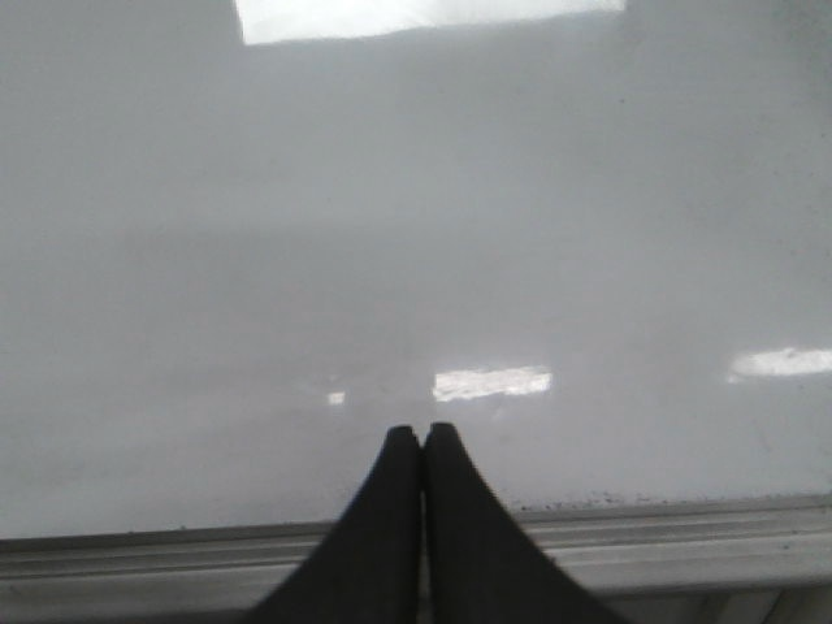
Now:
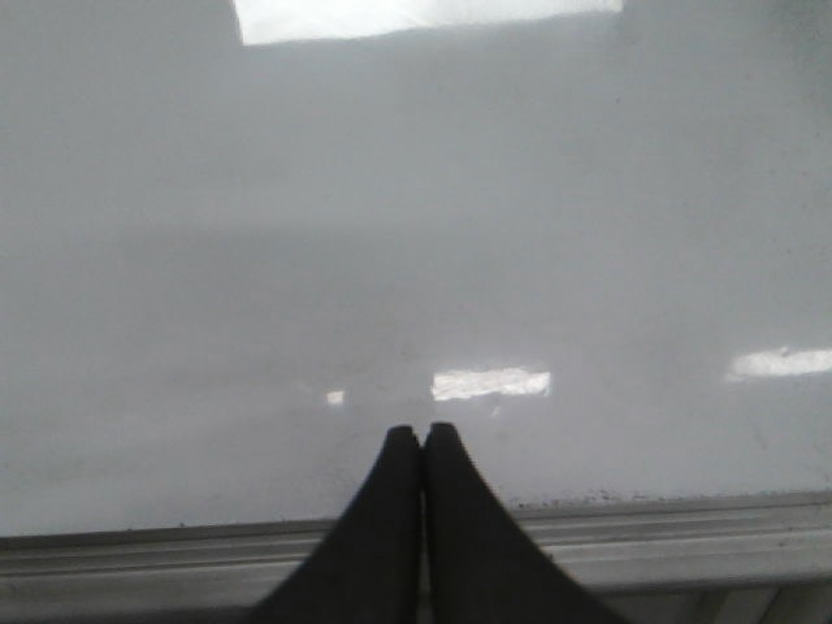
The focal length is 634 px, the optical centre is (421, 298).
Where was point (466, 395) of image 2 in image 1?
[468, 397]
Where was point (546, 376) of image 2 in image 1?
[548, 377]
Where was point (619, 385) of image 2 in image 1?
[622, 387]
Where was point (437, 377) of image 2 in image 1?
[439, 379]
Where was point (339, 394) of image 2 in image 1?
[341, 395]
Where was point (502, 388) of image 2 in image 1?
[505, 389]
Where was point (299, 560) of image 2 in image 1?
[298, 563]
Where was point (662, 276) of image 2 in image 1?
[666, 277]
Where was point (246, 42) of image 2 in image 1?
[247, 42]
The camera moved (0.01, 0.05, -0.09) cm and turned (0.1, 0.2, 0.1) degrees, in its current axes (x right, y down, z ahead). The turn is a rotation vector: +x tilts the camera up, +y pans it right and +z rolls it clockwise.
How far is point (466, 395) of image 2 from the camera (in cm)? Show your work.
In image 1: (468, 397)
Lens distortion: small
Corrected for the turn = (468, 397) rotated by (-0.1, -0.2, -0.1) degrees = (466, 398)
Parallax in y = 398 - 395 = 3 px, too small to triangulate
Depth by eye ≈ 17.3 cm
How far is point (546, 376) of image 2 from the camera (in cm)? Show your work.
In image 1: (548, 377)
Lens distortion: small
Corrected for the turn = (548, 377) rotated by (-0.1, -0.2, -0.1) degrees = (546, 378)
Parallax in y = 378 - 376 = 2 px, too small to triangulate
Depth by eye ≈ 17.6 cm
